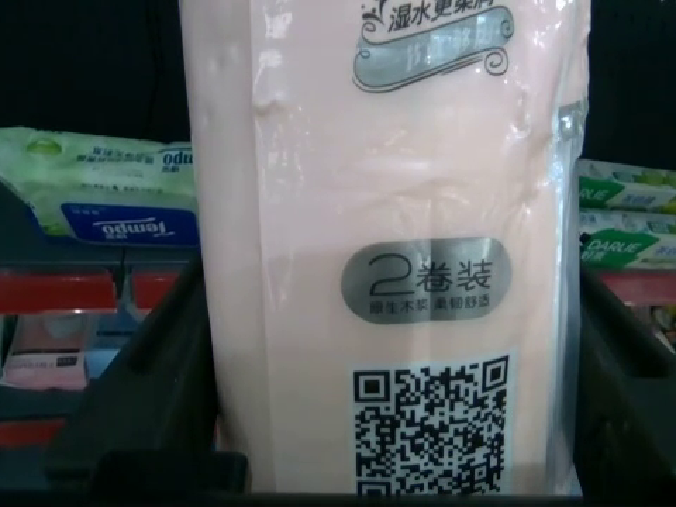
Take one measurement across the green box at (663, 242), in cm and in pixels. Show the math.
Physical size ≈ 5.9 cm
Edge pixels: (663, 267), (664, 215)
Size in pixels = √((664 − 663)² + (267 − 215)²) = 52 px
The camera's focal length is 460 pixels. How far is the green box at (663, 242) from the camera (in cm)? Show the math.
Depth = focal length × physical size ÷ size in pixels = 460 × 5.9 ÷ 52 = 52.2 cm
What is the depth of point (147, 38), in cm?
52.0
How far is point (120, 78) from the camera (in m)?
0.54
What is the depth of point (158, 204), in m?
0.35
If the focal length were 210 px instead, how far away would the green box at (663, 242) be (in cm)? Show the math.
Depth = focal length × physical size ÷ size in pixels = 210 × 5.9 ÷ 52 = 23.8 cm
